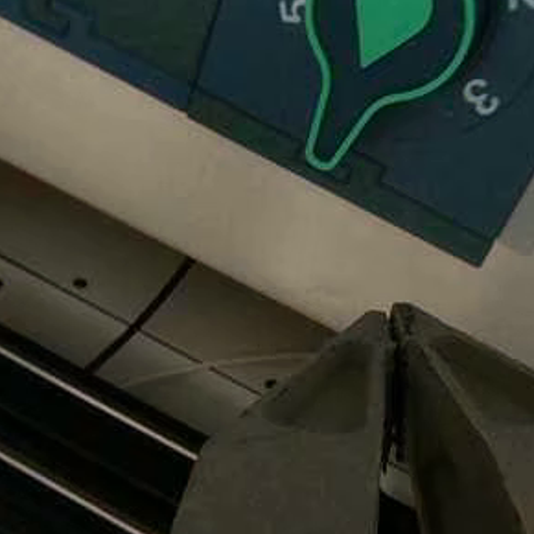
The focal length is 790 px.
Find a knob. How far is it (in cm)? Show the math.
Pixel: (393, 23)
Edge pixels: (310, 46), (474, 46)
Size in pixels = 474 − 310 = 164 px
True size ≈ 4.0 cm
Depth = focal length × true size ÷ size in pixels = 790 × 4.0 ÷ 164 = 19.3 cm
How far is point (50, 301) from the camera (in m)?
0.51
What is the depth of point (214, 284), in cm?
53.0
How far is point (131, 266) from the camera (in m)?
0.53
